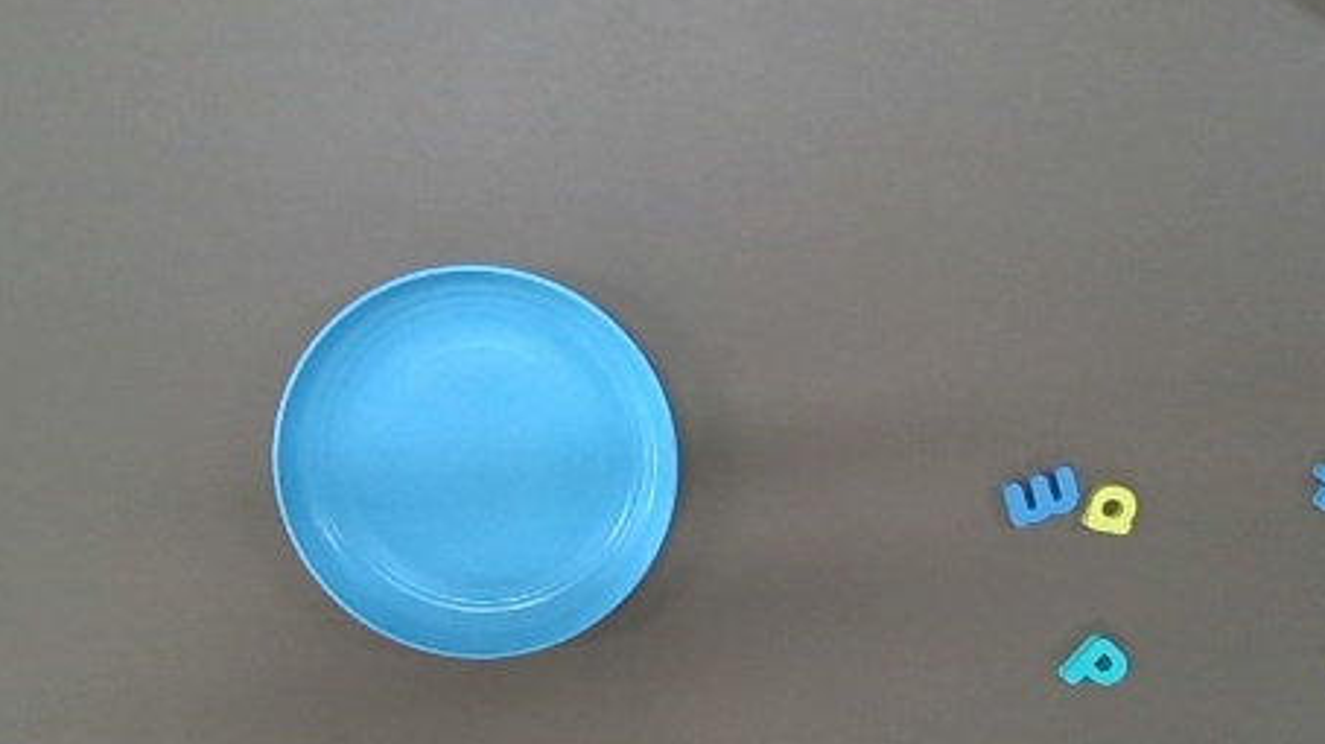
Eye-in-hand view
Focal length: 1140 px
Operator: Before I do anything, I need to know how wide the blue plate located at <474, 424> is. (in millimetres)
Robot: About 196 millimetres, judging by the image.
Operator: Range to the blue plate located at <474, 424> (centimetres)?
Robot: It's 57.1 centimetres away.
